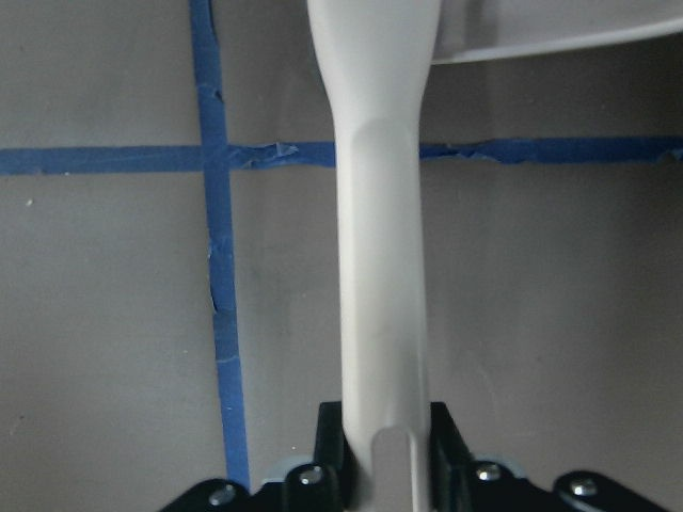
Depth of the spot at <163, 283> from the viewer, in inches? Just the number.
8.0
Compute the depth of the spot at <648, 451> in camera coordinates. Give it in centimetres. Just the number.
22.0
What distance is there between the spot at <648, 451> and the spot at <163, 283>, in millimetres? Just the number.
224
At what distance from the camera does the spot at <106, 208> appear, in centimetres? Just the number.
19.7
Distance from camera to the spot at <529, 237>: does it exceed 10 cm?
yes
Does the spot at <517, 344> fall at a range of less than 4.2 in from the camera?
no
